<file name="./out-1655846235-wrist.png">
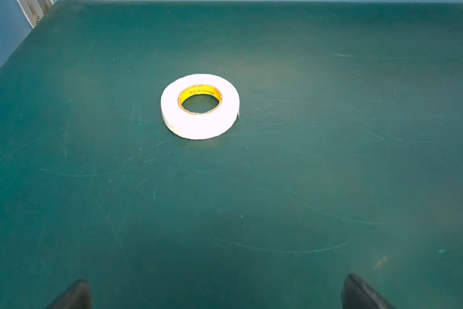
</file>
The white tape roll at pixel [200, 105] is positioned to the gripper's left.
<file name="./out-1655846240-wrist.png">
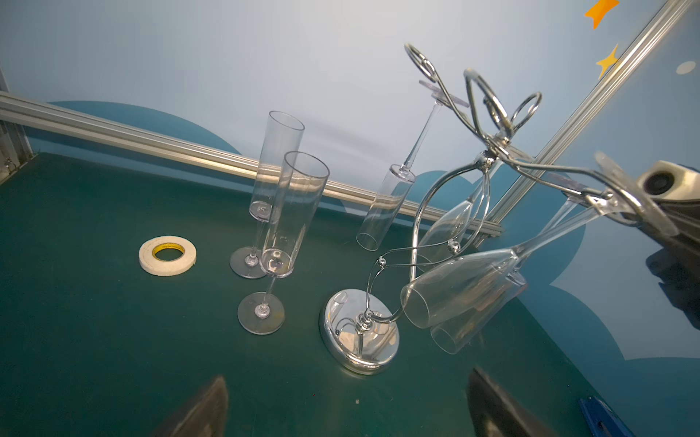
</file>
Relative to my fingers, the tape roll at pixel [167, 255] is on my left.
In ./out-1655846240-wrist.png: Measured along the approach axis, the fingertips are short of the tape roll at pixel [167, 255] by 27.3 centimetres.
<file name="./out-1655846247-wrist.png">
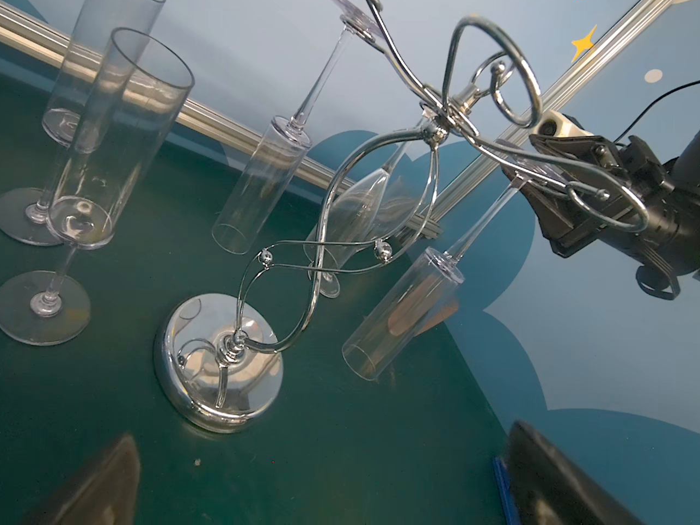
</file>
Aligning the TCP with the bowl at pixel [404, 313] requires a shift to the right.
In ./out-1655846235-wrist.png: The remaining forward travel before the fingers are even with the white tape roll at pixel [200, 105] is 16.9 centimetres.
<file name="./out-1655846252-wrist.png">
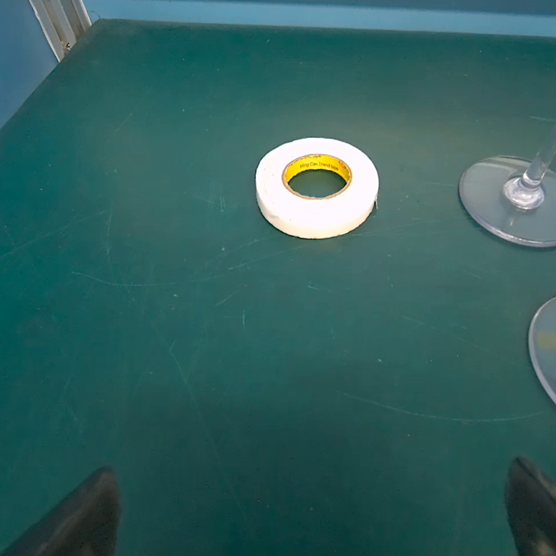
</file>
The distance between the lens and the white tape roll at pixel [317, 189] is 23.7 centimetres.
